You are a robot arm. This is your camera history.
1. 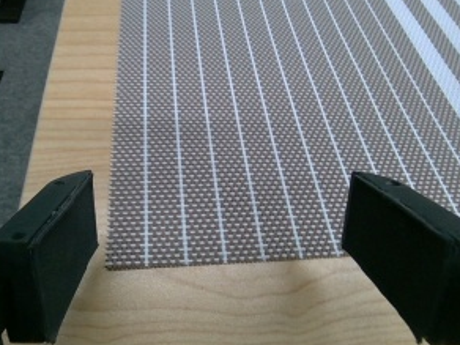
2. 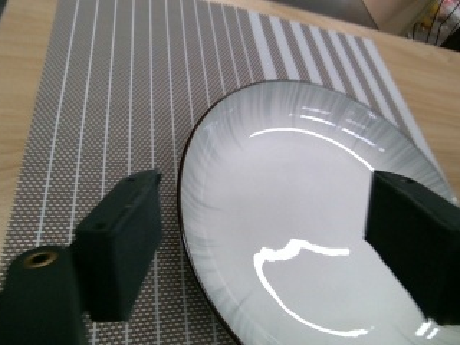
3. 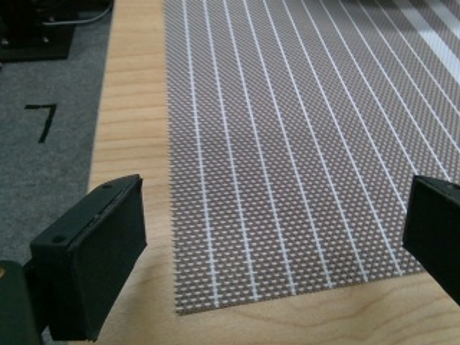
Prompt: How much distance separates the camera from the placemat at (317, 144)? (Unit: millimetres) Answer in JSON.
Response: {"result_mm": 137}

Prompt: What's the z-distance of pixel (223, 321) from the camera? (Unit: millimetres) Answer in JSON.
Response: {"result_mm": 100}

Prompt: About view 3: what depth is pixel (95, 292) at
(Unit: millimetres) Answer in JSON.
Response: {"result_mm": 69}

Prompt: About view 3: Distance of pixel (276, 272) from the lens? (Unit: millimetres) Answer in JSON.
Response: {"result_mm": 107}

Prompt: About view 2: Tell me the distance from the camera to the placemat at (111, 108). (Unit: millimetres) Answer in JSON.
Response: {"result_mm": 187}

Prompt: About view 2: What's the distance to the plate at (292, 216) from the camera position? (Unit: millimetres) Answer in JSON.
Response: {"result_mm": 189}

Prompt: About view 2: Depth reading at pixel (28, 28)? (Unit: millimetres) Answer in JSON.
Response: {"result_mm": 198}

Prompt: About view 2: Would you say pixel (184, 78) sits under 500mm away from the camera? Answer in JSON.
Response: {"result": true}

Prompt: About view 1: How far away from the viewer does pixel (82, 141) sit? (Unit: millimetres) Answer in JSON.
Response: {"result_mm": 128}

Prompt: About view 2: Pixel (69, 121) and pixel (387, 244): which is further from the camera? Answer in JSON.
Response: {"result": "pixel (69, 121)"}

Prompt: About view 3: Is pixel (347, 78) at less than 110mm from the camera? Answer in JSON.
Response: {"result": false}

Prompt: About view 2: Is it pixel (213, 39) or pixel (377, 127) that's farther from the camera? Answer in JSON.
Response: {"result": "pixel (213, 39)"}

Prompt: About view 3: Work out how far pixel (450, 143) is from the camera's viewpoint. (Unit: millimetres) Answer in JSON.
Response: {"result_mm": 137}

